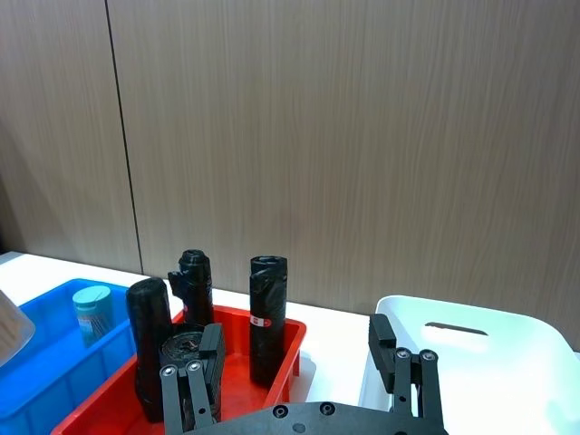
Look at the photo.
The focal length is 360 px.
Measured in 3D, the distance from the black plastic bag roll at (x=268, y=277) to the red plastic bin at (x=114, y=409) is 21.0 cm.
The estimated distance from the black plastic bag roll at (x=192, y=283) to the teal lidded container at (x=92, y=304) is 16.2 cm.
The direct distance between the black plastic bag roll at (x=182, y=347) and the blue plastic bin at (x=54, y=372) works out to 32.6 cm.
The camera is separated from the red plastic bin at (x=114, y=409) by 36.7 cm.
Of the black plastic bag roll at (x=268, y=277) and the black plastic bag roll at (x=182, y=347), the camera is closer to the black plastic bag roll at (x=182, y=347).
